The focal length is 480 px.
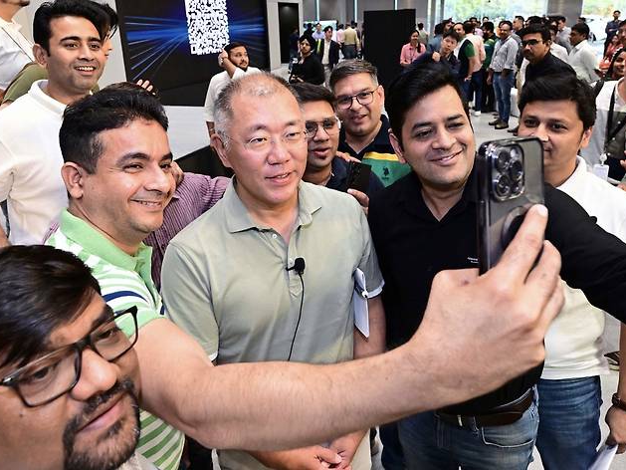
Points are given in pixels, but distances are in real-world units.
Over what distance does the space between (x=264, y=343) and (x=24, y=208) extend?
1.20m

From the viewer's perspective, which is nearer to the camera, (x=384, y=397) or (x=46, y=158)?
(x=384, y=397)

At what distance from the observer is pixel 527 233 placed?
0.53 m

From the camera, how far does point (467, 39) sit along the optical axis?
8460 millimetres

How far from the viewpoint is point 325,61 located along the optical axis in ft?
54.9

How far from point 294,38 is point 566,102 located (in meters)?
13.9

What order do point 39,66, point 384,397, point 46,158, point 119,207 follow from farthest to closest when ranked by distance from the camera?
point 39,66
point 46,158
point 119,207
point 384,397

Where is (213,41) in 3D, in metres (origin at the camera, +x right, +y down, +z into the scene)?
(-2.30, -4.48, 11.22)

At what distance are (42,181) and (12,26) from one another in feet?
5.30

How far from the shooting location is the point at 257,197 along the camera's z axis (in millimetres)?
1342

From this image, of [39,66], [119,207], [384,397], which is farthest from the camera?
[39,66]

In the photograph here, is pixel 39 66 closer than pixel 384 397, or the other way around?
pixel 384 397

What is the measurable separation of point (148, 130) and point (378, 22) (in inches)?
412

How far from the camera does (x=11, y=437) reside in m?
0.71

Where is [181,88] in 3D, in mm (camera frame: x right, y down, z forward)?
(-2769, -3094, 10227)

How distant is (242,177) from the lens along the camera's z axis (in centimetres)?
136

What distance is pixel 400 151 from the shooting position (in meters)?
1.58

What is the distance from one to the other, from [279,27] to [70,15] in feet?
45.7

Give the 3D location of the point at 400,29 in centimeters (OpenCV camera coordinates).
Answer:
(191, -448, 1056)

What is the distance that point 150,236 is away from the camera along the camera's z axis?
1783 millimetres

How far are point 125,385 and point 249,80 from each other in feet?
2.98

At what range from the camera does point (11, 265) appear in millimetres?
772

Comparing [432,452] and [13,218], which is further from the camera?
[13,218]
